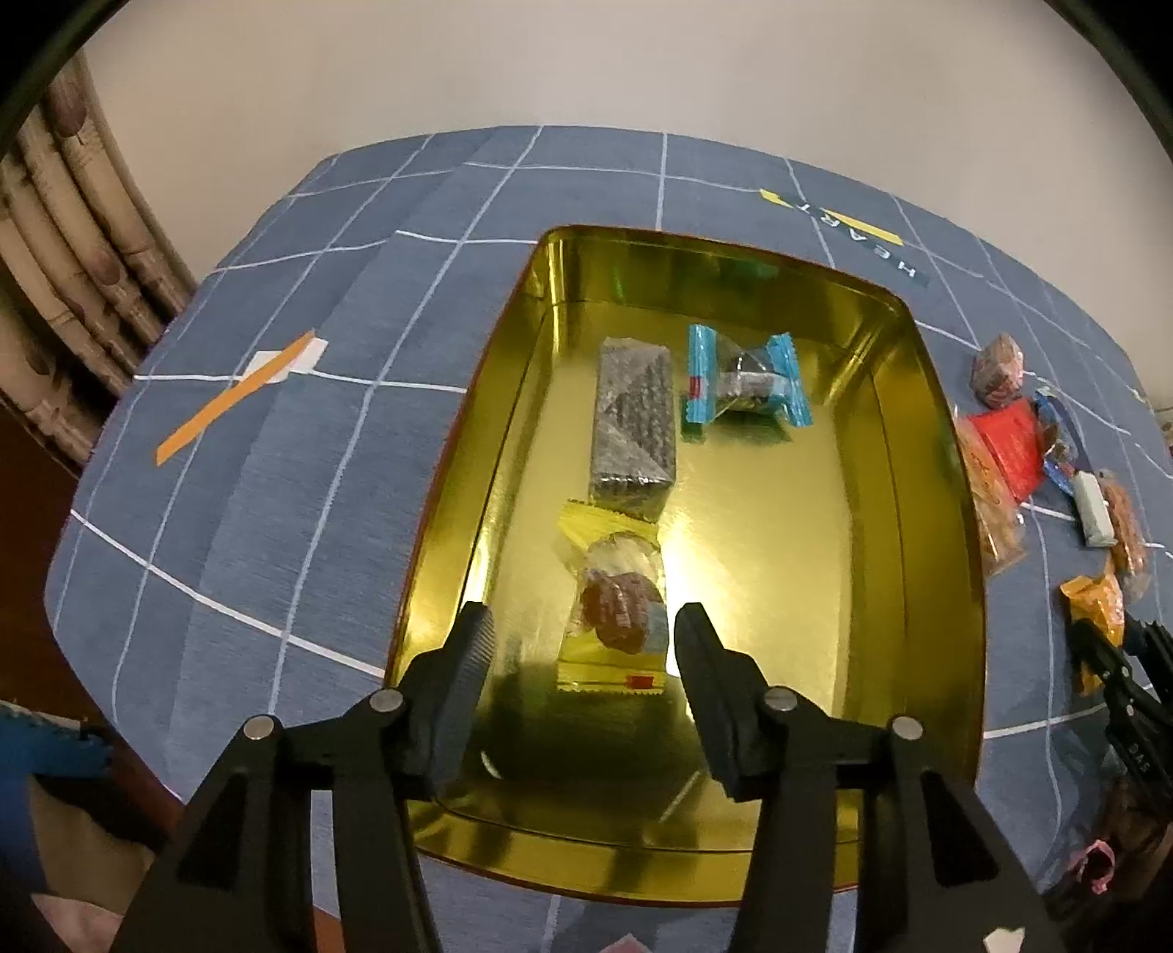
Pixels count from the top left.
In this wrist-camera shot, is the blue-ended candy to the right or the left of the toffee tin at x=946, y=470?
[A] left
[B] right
A
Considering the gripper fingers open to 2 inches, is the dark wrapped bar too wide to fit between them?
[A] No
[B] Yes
A
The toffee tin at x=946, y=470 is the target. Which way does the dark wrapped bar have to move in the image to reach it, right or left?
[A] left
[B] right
B
